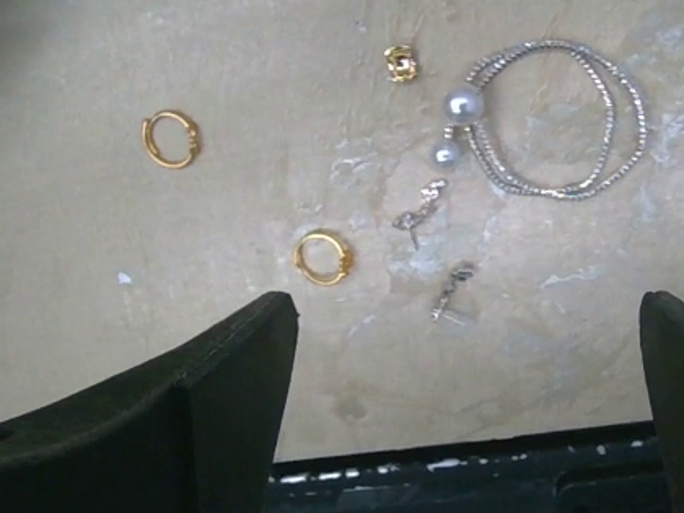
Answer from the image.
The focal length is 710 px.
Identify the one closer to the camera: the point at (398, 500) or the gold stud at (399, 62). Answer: the gold stud at (399, 62)
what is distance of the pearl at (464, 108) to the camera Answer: approx. 245 mm
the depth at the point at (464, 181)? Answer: approx. 264 mm
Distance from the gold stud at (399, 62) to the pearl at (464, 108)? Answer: approx. 29 mm
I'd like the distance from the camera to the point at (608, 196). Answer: approx. 252 mm
